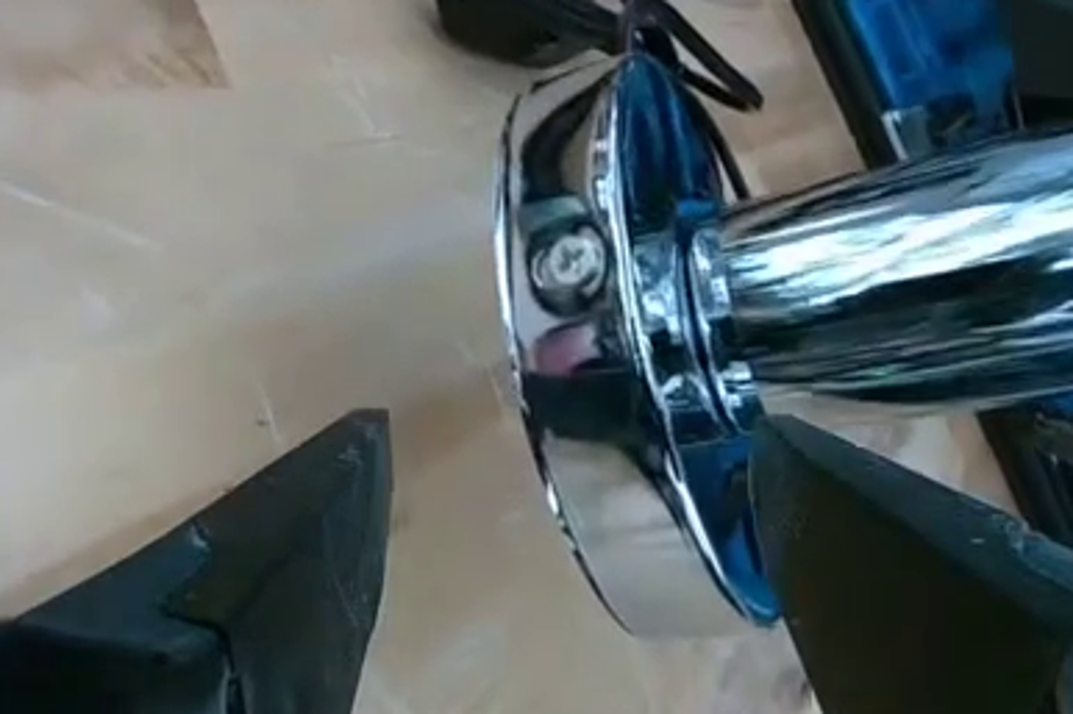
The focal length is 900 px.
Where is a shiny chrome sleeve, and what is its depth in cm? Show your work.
Location: (946, 281)
Endpoints: (914, 161), (955, 405)
Apparent span = √((955 - 914)² + (405 - 161)²) = 247 px
True span ≈ 3.5 cm
Depth = focal length · true span / apparent span = 900 · 3.5 / 247 = 12.8 cm
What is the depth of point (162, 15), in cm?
18.2
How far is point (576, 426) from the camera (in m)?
0.121
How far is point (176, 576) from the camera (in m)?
0.064
